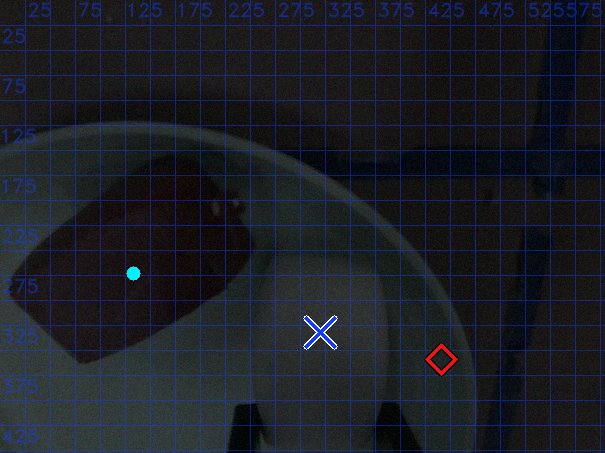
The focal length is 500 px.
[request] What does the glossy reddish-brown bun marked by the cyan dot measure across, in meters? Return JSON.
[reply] {"value_m": 0.038}
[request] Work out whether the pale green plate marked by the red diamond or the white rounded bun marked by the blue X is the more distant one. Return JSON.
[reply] {"value": "pale green plate"}
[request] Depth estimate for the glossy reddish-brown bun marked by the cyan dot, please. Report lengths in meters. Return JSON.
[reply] {"value_m": 0.124}
